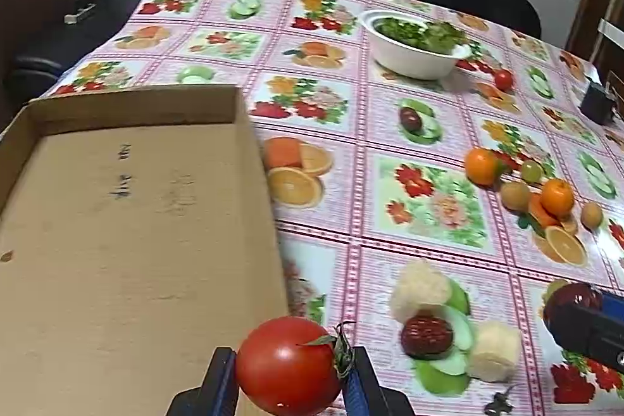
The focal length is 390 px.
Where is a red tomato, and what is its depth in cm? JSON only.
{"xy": [288, 378], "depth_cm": 10.1}
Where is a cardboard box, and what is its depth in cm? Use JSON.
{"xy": [109, 249], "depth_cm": 23.0}
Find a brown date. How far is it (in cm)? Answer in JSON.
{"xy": [426, 338], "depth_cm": 20.0}
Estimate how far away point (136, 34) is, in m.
0.473
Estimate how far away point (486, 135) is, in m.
0.377
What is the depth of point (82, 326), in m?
0.194
